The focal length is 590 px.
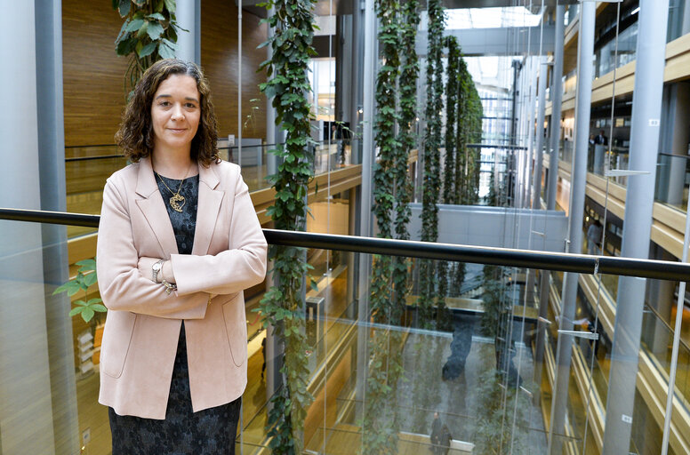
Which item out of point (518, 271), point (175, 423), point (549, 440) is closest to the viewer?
point (175, 423)

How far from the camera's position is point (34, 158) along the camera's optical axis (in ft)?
13.2

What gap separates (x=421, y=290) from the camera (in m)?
5.37

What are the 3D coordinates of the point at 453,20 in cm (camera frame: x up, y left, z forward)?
(365, -191, 1033)

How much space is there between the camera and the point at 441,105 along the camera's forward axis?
10.3m

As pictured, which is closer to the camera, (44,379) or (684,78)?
(44,379)

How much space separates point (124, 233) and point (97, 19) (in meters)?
10.9

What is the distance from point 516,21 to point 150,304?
948 centimetres

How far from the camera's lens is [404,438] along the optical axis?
2.11 metres

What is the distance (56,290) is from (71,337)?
0.22 meters

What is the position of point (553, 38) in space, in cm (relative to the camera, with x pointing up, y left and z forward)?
(231, -255, 715)

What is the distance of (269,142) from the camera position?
11.3 meters

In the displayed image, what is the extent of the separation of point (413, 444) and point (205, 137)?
1321mm

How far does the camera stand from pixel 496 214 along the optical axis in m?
10.7

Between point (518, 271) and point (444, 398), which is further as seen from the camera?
point (518, 271)

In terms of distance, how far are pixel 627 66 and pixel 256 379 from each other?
457cm

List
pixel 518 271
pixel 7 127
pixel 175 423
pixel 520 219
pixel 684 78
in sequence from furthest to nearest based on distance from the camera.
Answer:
pixel 520 219
pixel 518 271
pixel 684 78
pixel 7 127
pixel 175 423

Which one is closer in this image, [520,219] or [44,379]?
[44,379]

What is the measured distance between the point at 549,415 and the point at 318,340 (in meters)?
0.90

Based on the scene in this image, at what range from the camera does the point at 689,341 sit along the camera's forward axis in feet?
5.46

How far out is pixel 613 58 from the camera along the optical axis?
534cm

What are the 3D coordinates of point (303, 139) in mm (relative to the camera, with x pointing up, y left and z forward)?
(657, 307, 4348)

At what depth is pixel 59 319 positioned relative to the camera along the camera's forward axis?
8.60 ft
